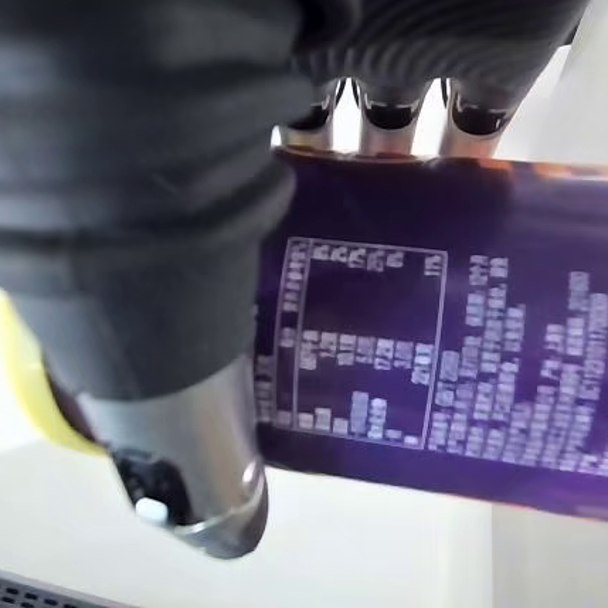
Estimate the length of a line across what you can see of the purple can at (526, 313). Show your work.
Physical span ≈ 6.8 cm
Endpoints: (508, 502), (541, 165)
Span in pixels = √((541 − 508)² + (502 − 165)²) = 339 px
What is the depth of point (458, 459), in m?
0.08
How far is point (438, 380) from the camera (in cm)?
7.9
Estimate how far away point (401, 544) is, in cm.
55.3
